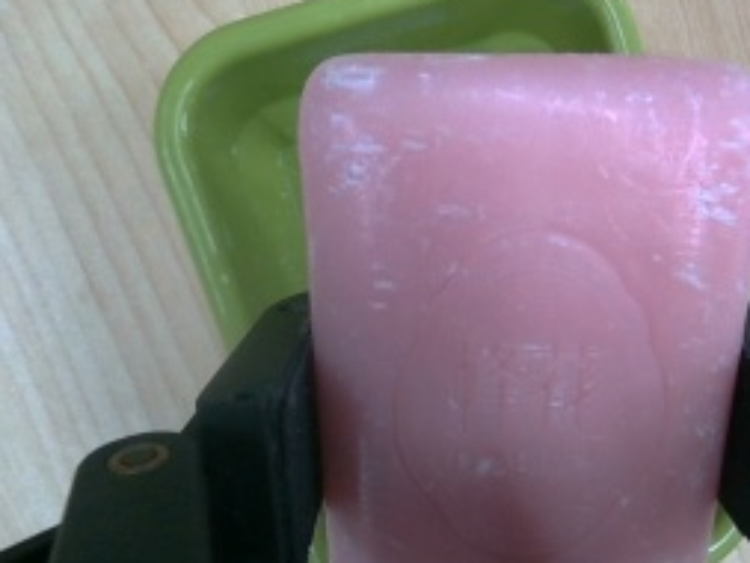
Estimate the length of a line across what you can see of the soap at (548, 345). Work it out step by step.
True size ≈ 4.3 cm
Opposite edges: (315, 345), (739, 345)
Size in the image = 739 - 315 = 424 px
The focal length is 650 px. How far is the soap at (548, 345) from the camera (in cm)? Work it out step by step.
Distance = focal length · true size / size in the image = 650 · 4.3 / 424 = 6.6 cm
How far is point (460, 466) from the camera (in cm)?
6.5
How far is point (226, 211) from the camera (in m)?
0.12
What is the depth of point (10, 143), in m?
0.14
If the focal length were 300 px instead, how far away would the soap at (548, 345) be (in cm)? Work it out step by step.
Distance = focal length · true size / size in the image = 300 · 4.3 / 424 = 3.0 cm
